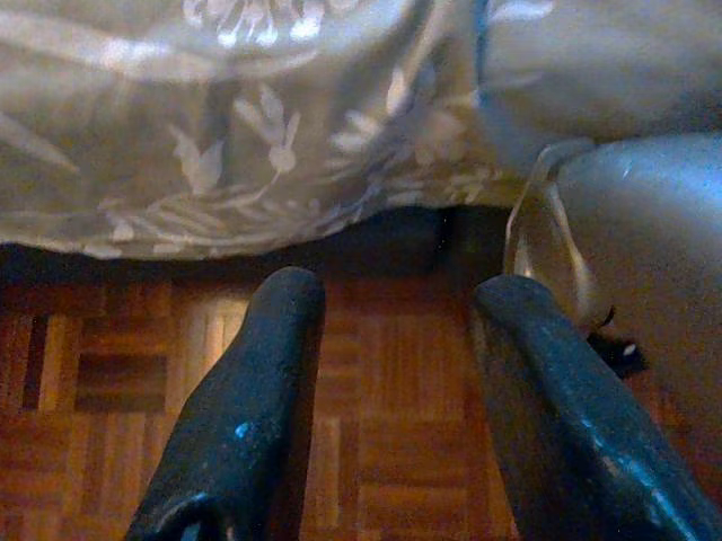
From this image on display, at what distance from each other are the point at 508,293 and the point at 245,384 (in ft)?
0.174

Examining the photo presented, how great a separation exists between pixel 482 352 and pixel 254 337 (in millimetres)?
49

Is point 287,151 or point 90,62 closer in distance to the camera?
point 90,62

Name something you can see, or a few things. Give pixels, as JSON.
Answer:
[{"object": "wooden floor", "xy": [372, 416]}]

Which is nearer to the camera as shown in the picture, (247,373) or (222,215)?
(247,373)

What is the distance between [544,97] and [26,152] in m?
0.234

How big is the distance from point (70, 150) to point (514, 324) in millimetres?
222

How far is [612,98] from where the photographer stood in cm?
17.8

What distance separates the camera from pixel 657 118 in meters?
0.187

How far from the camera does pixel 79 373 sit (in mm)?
742

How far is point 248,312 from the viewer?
8.0 centimetres

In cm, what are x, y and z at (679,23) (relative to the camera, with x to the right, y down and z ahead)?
(10.9, -8.5, 15.3)

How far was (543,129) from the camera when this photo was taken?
0.201m

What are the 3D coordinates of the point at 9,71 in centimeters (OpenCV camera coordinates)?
(-13.9, -7.9, 17.8)

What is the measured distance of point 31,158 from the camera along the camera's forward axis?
218 millimetres

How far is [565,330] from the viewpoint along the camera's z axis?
0.240ft

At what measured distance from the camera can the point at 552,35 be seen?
160 mm

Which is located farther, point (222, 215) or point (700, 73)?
point (222, 215)
